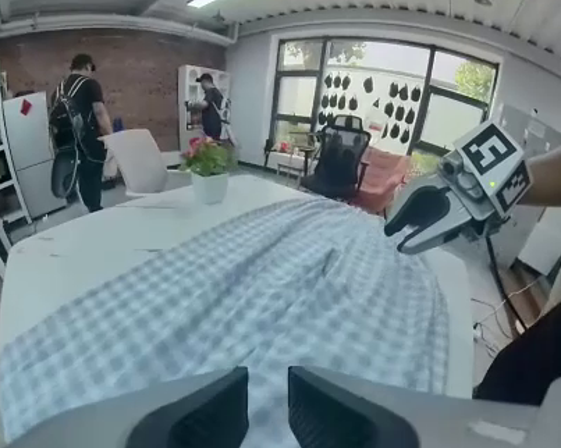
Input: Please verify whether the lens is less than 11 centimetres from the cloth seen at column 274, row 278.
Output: No
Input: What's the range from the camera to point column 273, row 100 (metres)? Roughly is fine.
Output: That's 3.95 metres.
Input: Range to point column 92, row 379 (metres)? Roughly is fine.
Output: Depth: 0.11 metres.
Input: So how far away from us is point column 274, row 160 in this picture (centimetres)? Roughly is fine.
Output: About 409 centimetres from the camera.
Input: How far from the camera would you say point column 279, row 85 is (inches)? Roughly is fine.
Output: Roughly 151 inches.
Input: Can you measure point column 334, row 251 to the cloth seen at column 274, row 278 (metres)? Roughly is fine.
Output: My estimate is 0.11 metres.
